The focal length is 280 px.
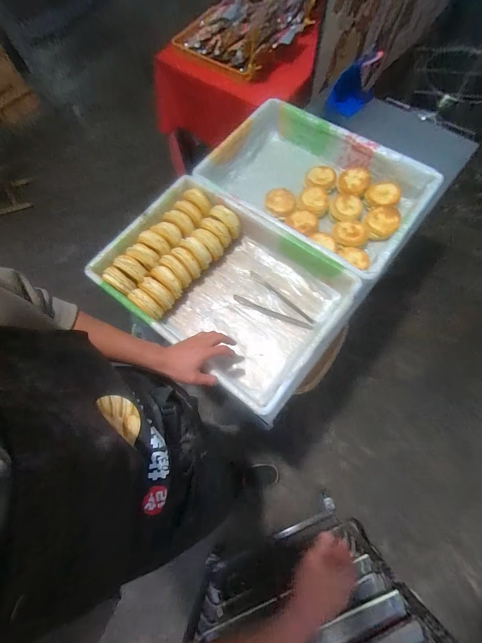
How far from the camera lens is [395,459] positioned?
59.72 inches

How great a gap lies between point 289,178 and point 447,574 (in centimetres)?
175.7

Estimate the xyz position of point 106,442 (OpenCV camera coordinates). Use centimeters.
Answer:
(-14.0, 12.6, 29.5)

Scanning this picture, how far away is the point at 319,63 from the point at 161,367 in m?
1.494

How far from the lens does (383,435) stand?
1.594 metres

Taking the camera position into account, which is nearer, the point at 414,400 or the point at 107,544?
the point at 107,544

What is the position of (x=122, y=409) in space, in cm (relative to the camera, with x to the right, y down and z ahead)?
(-15.6, 11.6, 37.4)

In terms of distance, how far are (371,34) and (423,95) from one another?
634mm

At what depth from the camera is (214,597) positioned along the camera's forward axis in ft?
3.615

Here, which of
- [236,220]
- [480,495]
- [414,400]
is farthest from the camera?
[414,400]

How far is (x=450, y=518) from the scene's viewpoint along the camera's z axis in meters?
1.330

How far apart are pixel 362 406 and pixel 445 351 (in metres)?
0.560

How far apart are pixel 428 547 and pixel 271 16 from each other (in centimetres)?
248.9

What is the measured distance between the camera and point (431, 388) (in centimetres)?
161.5

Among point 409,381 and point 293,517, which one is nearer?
point 293,517

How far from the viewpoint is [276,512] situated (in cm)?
128.7

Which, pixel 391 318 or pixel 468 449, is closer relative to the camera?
pixel 468 449

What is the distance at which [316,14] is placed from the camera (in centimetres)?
131.8

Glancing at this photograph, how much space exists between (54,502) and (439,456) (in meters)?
1.797

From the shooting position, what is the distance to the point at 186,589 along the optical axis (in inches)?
45.33

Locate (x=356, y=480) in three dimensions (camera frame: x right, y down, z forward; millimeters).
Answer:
(611, 843, 1507)

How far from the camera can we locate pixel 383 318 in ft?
6.115

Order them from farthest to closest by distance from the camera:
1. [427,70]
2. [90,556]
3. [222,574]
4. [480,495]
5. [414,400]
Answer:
1. [427,70]
2. [414,400]
3. [480,495]
4. [222,574]
5. [90,556]
